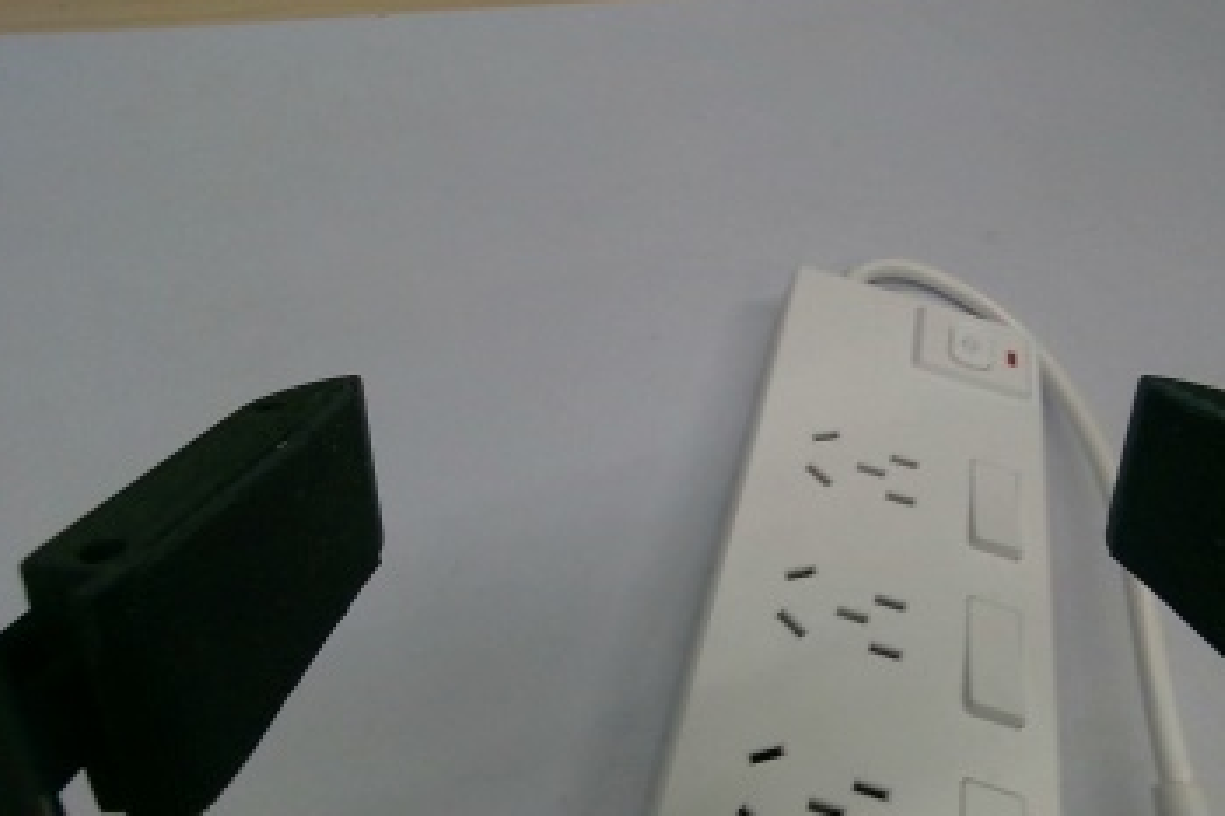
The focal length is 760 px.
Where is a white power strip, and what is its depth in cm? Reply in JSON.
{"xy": [869, 698], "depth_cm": 17.3}
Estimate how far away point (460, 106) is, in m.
0.329
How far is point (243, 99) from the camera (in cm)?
31.0
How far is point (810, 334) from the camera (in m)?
0.242
